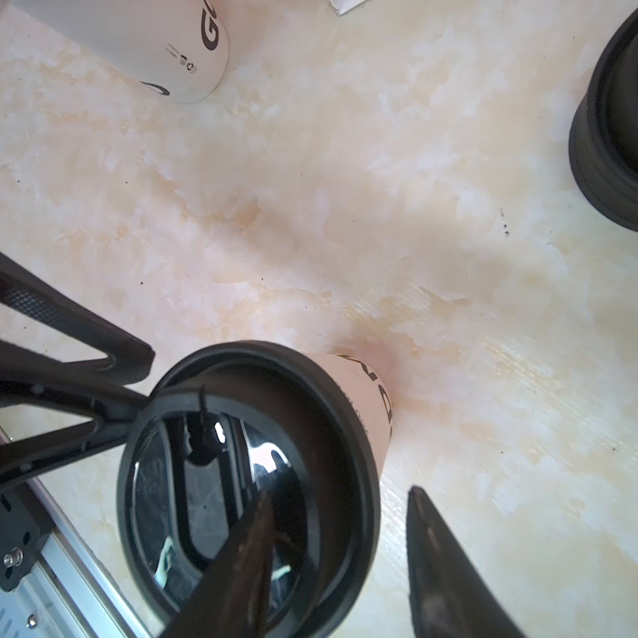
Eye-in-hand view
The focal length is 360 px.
**Question:** How far is the lid at (320,420) from the end of the gripper fingers?
[A] 4.5 cm
[B] 2.3 cm
**Answer:** B

